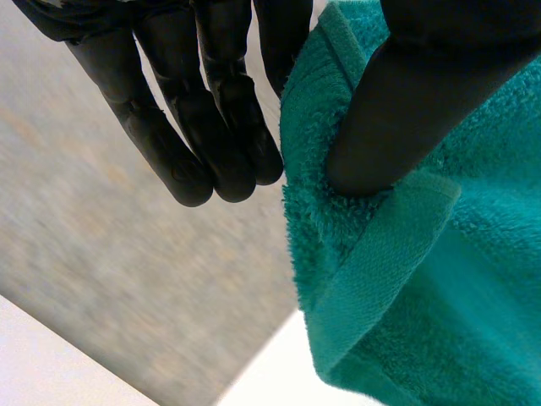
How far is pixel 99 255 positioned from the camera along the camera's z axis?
22.67 inches

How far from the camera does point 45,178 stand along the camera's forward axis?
53.6 cm

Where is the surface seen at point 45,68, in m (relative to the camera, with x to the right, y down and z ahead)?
(-0.352, -0.213, 0.512)

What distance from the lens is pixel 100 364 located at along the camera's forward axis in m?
0.60

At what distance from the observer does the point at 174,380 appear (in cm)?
64.1

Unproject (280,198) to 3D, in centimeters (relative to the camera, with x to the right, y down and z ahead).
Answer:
(1.8, -1.5, 67.0)

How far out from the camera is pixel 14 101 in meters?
0.51

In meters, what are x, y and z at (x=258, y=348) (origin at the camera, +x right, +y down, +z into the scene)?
(-0.027, 0.298, 0.690)

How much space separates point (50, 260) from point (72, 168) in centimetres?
15.9

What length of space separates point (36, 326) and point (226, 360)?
345mm

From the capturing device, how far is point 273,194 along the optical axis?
0.67 meters

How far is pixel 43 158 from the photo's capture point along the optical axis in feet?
1.74

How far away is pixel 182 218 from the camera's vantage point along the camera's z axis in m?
0.61

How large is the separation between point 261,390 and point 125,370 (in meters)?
0.26

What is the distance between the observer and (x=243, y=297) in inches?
26.32

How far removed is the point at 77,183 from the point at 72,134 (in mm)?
79

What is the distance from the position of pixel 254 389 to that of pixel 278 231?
29.7 centimetres

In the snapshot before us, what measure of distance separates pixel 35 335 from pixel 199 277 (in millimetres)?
281
